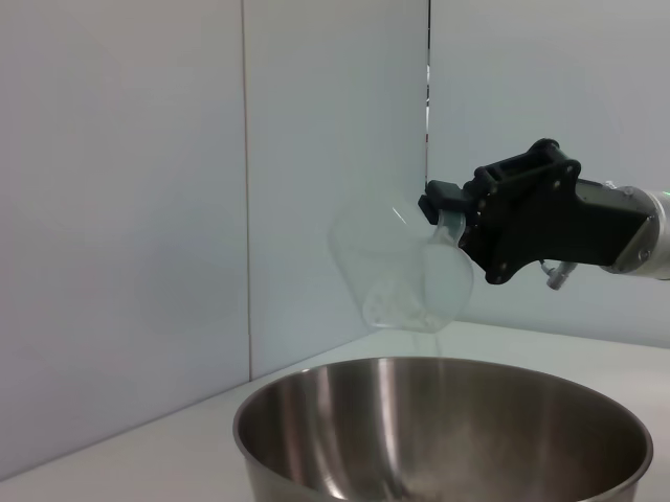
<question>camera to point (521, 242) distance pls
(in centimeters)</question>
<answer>That's 41.4cm.</answer>
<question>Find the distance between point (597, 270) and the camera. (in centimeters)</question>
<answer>The depth is 85.5cm.</answer>
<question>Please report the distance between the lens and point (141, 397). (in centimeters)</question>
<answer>It's 56.7cm away.</answer>
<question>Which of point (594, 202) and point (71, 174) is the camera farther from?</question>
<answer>Point (71, 174), by depth.</answer>
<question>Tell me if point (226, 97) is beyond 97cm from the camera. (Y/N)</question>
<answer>N.</answer>
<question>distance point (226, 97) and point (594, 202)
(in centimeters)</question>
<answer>Somewhere around 36.9cm.</answer>
